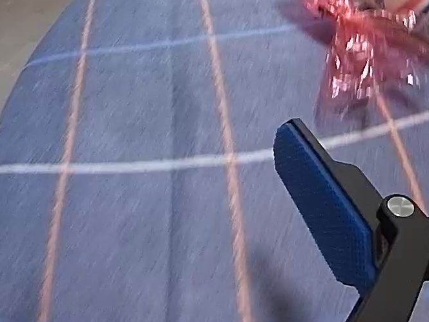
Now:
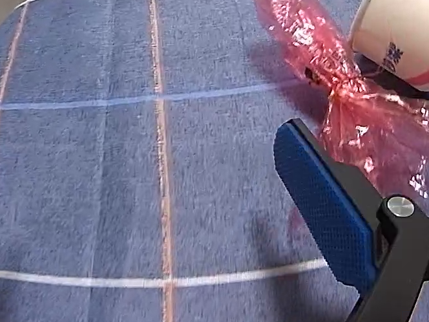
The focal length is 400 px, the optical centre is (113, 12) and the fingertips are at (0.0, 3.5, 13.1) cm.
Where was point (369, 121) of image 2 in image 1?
[366, 35]
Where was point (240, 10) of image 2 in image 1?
out of view
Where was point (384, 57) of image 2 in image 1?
out of view
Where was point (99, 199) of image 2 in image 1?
[172, 106]
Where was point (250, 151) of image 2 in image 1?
[281, 68]
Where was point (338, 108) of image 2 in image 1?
[343, 27]
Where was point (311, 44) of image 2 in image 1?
out of view
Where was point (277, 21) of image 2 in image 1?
out of view
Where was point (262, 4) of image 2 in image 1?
out of view
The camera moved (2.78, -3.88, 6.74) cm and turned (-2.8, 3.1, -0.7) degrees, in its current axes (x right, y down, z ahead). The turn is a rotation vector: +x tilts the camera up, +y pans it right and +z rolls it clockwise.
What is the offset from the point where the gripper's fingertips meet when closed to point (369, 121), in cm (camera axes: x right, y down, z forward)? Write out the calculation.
In image 1: (366, 35)
Lens distortion: too large to triangulate
Depth by eye ≈ 12.9 cm
Right of the camera ≈ 10.0 cm
Down from the camera ≈ 4.3 cm
From the fingertips = (right, down, depth) − fingertips = (10.0, 4.3, 12.9) − (0.0, 3.5, 13.1) = (10.0, 0.8, -0.2) cm
If I closed now, would that point be between the fingertips? no
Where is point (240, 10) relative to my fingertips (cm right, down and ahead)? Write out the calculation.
In image 1: out of view, so can't triangulate
Depth by eye ≈ 22.8 cm
Right of the camera ≈ 7.5 cm
Down from the camera ≈ -0.1 cm
From the fingertips = (right, down, depth) − fingertips = (7.5, -0.1, 22.8) − (0.0, 3.5, 13.1) = (7.5, -3.6, 9.7) cm
If I closed now, would that point be between the fingertips? no
